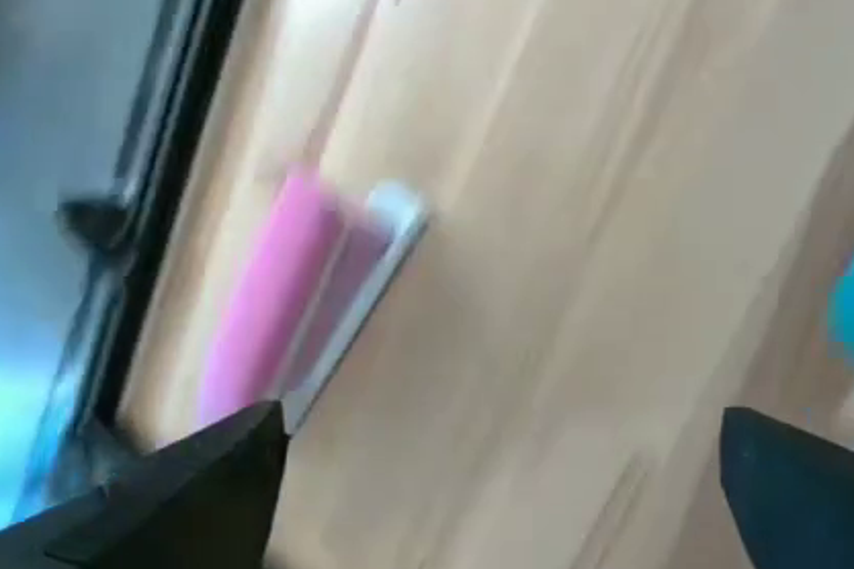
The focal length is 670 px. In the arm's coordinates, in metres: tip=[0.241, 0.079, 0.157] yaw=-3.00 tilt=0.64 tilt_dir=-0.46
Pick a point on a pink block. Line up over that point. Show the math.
Pink block: at (267, 297)
Where the gripper would land: (717, 369)
Gap right in the image ≈ -0.168 m
Gap up in the image ≈ 0.029 m
Image right, in the arm's axes = (cos(yaw), sin(yaw)) = (cos(-3.00), sin(-3.00)) = (-0.990, -0.141)
Image up, in the arm's axes = (-sin(yaw), cos(yaw)) = (0.141, -0.990)
Move = gap right × image right + gap up × image up = -0.168 × (-0.990, -0.141) + 0.029 × (0.141, -0.990) = (0.170, -0.005) m
New position = tip + move = (0.241, 0.079) + (0.170, -0.005) = (0.411, 0.074) m
Length of the move = √(0.170² + (-0.005)²) = 0.170 m
Lined up to begin with (within 0.02 m)? 0.170 ≥ 0.02, so no
